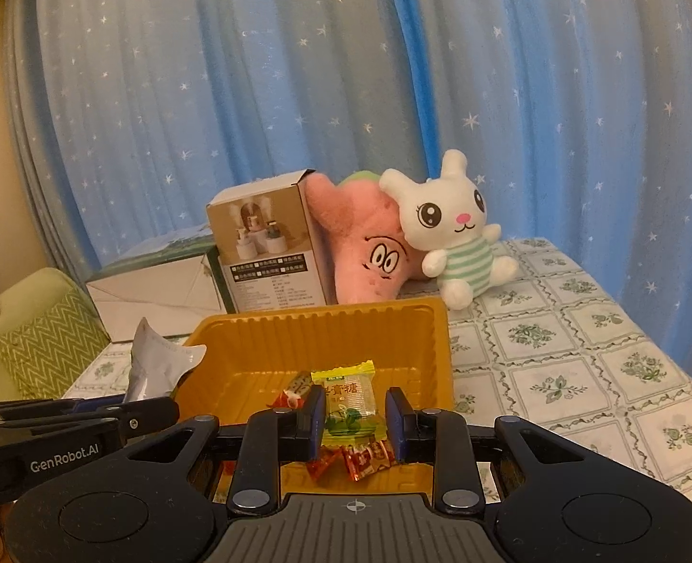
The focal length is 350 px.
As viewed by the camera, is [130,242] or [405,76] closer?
[405,76]

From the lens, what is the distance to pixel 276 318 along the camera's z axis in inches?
14.76

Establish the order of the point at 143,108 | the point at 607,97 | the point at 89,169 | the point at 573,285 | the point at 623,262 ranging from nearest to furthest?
the point at 573,285 < the point at 607,97 < the point at 623,262 < the point at 143,108 < the point at 89,169

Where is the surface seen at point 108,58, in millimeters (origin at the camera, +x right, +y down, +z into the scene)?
(-693, -669, 722)

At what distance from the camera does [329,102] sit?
0.642m

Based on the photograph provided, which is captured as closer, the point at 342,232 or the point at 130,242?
the point at 342,232

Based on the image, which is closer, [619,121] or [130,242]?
[619,121]

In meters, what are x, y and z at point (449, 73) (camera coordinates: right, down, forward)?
(0.167, -0.348, 0.506)

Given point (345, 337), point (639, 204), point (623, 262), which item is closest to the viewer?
point (345, 337)

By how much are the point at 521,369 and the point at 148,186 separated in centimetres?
99.8

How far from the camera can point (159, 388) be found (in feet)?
0.610

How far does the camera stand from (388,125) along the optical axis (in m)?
0.569

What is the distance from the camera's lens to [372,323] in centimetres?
34.8

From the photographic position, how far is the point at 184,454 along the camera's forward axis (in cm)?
6.7

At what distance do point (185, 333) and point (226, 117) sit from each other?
0.535 m

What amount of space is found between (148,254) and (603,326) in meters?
0.665

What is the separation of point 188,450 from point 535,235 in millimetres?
681

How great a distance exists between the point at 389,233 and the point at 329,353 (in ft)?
0.586

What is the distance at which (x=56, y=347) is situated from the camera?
35.06 inches

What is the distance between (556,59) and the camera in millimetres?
476

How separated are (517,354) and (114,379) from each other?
1.787 feet

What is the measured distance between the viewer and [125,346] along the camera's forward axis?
52.9cm

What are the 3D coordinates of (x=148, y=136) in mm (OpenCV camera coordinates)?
(-526, -397, 798)
